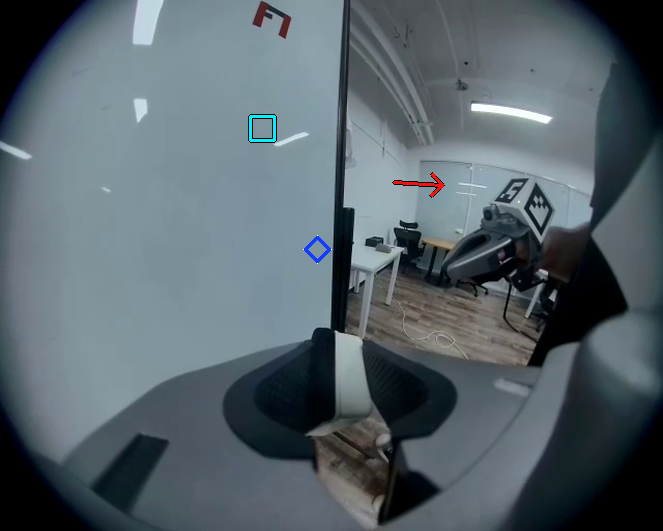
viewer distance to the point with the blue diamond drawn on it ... 0.227 m
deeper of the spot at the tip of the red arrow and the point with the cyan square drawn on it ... the spot at the tip of the red arrow
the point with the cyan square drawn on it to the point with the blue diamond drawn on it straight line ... 0.164 m
